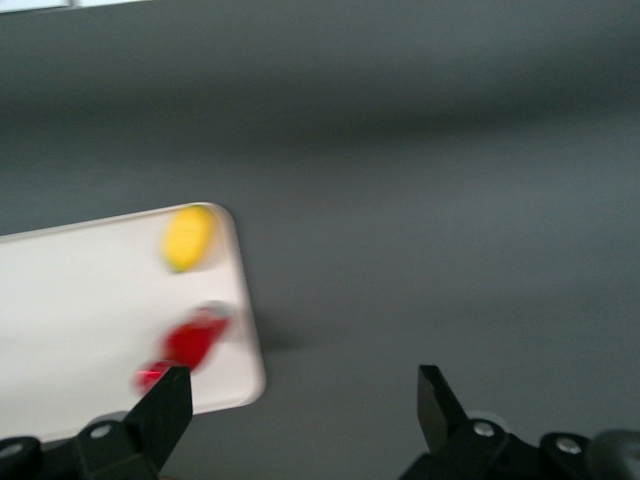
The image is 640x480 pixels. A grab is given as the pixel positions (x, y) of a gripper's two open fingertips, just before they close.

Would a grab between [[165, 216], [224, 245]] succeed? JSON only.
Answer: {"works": true}

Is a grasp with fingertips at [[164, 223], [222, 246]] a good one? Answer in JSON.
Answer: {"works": true}

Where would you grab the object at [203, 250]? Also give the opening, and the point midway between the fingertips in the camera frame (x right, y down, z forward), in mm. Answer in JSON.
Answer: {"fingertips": [[160, 230], [222, 247]], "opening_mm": 77, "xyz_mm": [-163, -2, 472]}

